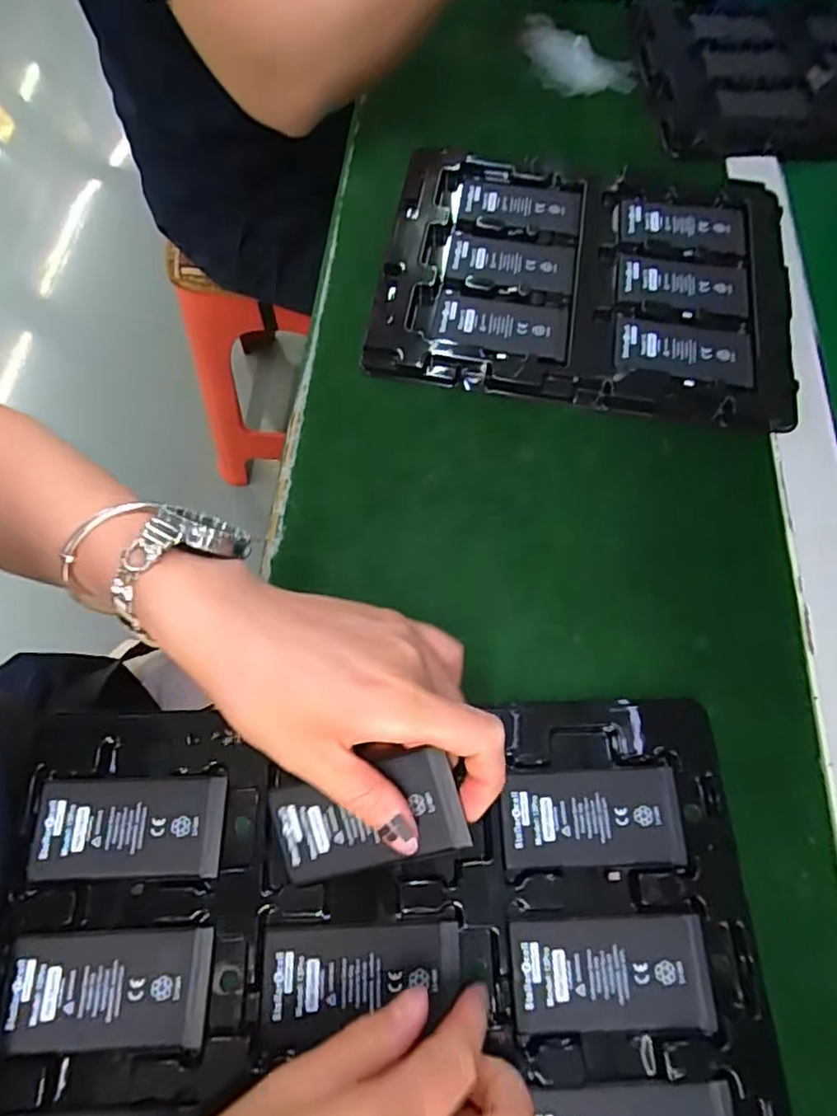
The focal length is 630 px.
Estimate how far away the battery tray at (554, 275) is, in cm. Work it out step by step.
Opposite edges: (384, 258), (790, 313)
Physical size ~ 28.5 cm
Size in pixels = sqrt((790 - 384)**2 + (313 - 258)**2) = 410 px
Distance = focal length * physical size / size in pixels = 630 * 28.5 / 410 = 43.8 cm
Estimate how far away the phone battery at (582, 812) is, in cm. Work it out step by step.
Opposite edges: (503, 825), (681, 816)
Physical size ~ 8.5 cm
Size in pixels = sqrt((681 - 503)**2 + (825 - 816)**2) = 178 px
Distance = focal length * physical size / size in pixels = 630 * 8.5 / 178 = 30.1 cm
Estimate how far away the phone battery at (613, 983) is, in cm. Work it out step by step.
Opposite edges: (512, 978), (710, 976)
Physical size ~ 8.6 cm
Size in pixels = sqrt((710 - 512)**2 + (978 - 976)**2) = 198 px
Distance = focal length * physical size / size in pixels = 630 * 8.6 / 198 = 27.4 cm
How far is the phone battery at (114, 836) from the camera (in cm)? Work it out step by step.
Opposite edges: (35, 831), (223, 827)
Physical size ~ 8.7 cm
Size in pixels = sqrt((223 - 35)**2 + (831 - 827)**2) = 188 px
Distance = focal length * physical size / size in pixels = 630 * 8.7 / 188 = 29.2 cm
